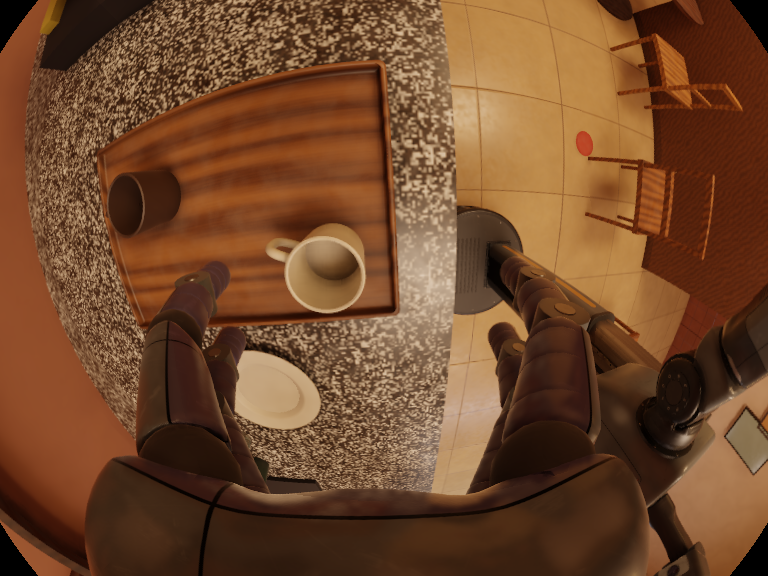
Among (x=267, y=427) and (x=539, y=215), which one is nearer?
(x=267, y=427)

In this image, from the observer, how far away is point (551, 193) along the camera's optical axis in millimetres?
1447

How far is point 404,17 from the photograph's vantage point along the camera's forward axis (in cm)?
24.3

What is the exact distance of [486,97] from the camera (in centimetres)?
120.4

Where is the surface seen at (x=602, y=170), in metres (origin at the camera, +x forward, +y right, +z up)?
(1.376, 1.573, 0.846)

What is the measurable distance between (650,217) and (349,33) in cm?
180.6

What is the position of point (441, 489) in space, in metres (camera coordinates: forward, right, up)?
(2.895, 0.774, -2.712)

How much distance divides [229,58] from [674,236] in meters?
2.810

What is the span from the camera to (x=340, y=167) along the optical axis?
326 millimetres

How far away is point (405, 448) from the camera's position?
1.921 feet

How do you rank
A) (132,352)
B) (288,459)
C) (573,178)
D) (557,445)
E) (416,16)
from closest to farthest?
(557,445)
(416,16)
(132,352)
(288,459)
(573,178)

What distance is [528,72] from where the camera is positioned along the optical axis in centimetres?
112.1

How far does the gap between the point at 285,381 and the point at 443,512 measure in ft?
1.657

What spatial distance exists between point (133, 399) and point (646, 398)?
1226 mm

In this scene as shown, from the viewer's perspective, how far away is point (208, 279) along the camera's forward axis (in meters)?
0.110

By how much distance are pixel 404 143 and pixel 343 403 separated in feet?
1.547

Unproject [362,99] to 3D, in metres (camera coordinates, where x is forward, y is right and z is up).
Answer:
(0.290, -0.028, 0.242)

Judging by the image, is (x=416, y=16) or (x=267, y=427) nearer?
(x=416, y=16)

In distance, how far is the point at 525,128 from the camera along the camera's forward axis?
50.33 inches

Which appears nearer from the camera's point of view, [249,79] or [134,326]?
[249,79]

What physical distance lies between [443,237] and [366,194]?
126 millimetres

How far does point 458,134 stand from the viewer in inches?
51.08

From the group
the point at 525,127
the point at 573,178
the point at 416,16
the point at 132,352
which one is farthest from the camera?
the point at 573,178
